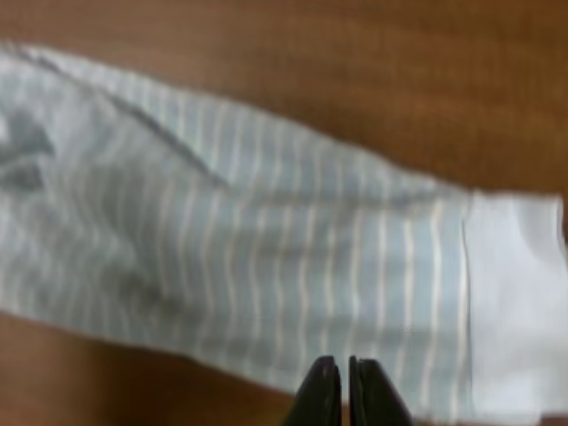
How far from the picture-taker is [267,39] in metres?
0.226

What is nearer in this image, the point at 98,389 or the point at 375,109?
the point at 375,109

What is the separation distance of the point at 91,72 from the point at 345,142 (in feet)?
0.416

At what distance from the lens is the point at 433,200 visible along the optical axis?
194 millimetres

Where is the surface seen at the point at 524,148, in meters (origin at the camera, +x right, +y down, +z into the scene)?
(0.089, -0.024, 0.185)

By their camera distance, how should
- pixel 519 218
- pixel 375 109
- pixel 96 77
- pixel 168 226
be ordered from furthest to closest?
pixel 96 77 > pixel 168 226 > pixel 375 109 > pixel 519 218

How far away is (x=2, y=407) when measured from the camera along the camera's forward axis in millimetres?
246

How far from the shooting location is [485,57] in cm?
19.4

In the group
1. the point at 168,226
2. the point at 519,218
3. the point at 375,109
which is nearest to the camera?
the point at 519,218

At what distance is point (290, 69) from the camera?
221mm

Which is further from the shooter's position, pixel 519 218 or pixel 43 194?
pixel 43 194

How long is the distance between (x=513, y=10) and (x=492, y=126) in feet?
0.155

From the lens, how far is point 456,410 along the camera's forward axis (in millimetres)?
181

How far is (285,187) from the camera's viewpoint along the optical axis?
0.706 ft

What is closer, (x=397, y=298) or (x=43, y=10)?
(x=397, y=298)

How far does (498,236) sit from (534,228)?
0.042 ft

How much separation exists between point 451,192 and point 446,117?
0.097 feet

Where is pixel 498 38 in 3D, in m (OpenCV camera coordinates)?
(0.083, -0.068, 0.193)

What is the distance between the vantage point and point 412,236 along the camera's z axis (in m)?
0.194

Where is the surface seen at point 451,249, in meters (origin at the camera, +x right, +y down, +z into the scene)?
(0.062, 0.013, 0.188)

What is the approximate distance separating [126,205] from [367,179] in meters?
0.106

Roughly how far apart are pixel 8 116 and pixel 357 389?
9.65 inches

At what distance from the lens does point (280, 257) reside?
212mm
